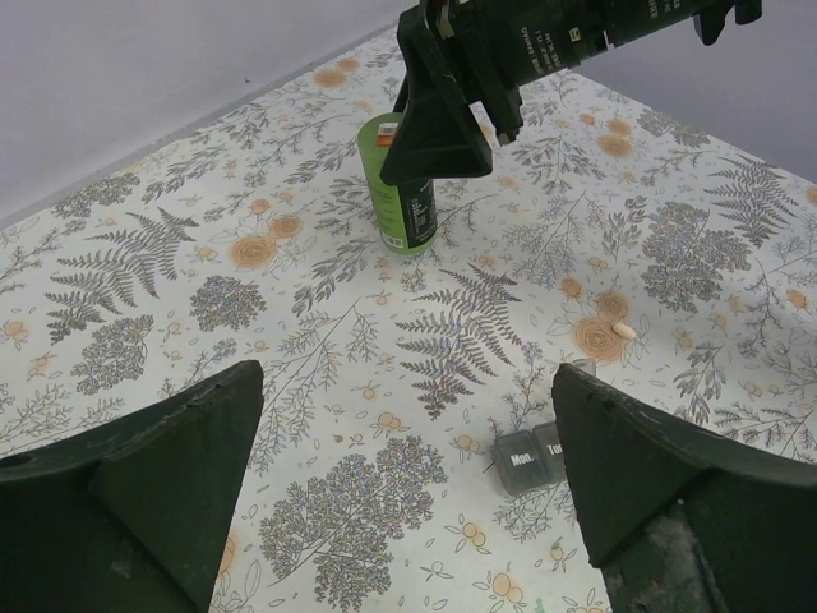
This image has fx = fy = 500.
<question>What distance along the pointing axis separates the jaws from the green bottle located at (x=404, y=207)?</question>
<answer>21.9 cm more.</answer>
